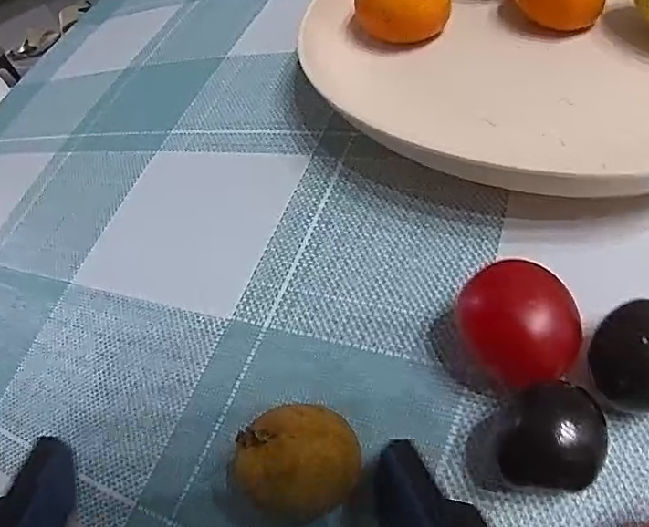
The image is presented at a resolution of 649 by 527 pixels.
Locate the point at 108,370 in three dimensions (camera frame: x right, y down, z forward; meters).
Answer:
(-0.070, 0.035, 0.170)

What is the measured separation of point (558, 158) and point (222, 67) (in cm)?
17.2

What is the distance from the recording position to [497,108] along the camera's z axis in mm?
192

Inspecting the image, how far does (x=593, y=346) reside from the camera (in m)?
0.119

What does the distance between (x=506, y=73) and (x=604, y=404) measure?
5.23 inches

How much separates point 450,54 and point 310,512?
0.184m

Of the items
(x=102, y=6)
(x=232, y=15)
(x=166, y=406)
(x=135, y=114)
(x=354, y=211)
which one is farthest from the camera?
(x=102, y=6)

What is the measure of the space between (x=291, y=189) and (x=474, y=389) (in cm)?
9.8

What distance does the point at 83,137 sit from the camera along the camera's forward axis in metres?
0.269

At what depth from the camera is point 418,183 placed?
0.184 m

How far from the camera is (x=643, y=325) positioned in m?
0.112

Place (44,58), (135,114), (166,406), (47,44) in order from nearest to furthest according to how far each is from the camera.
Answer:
(166,406) → (135,114) → (44,58) → (47,44)

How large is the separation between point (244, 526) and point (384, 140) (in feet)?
0.377

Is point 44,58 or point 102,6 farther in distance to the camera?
point 102,6

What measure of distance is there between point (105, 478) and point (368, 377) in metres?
0.082

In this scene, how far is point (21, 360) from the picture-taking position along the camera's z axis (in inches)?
7.25

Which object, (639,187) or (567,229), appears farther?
(567,229)

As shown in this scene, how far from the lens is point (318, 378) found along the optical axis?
0.492ft

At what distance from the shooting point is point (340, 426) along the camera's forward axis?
120mm

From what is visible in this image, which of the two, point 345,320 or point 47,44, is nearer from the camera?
point 345,320

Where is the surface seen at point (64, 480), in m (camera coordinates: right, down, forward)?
(-0.053, 0.045, 0.101)

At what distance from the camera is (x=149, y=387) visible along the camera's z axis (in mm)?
162

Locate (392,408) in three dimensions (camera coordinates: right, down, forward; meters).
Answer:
(0.018, 0.036, 0.139)
